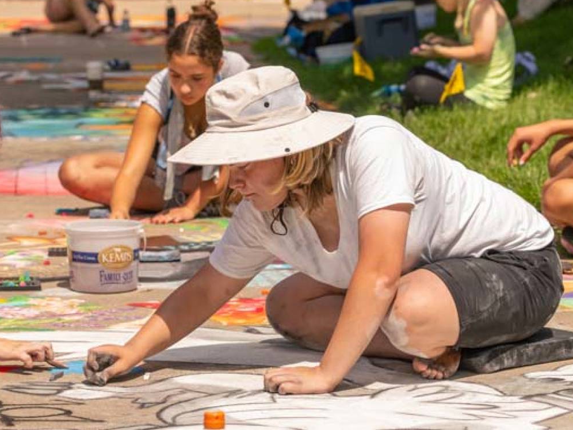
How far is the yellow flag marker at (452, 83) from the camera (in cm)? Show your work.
Edge pixels: (461, 62), (439, 103)
Actual size across the view ≈ 23.5 cm
Size in the image = sqrt((461 - 439)^2 + (103 - 62)^2) = 47 px
Focal length ≈ 1590 px
Distance from the camera = focal length * actual size / size in the image = 1590 * 23.5 / 47 = 795.0 cm
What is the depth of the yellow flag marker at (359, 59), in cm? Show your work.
Edge pixels: (355, 40), (374, 81)
Actual size across the view ≈ 25.2 cm
Size in the image = sqrt((374 - 355)^2 + (81 - 40)^2) = 45 px
Distance from the camera = focal length * actual size / size in the image = 1590 * 25.2 / 45 = 890.4 cm
